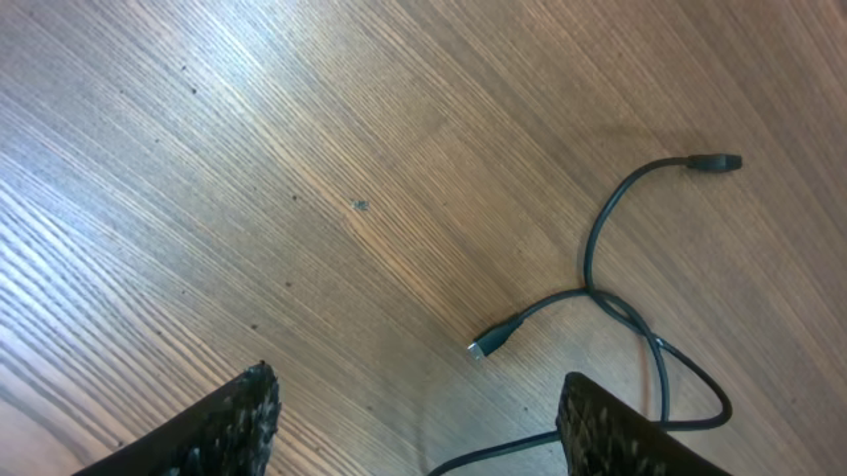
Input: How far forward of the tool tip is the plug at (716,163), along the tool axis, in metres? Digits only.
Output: 0.250
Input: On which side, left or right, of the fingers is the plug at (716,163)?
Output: right
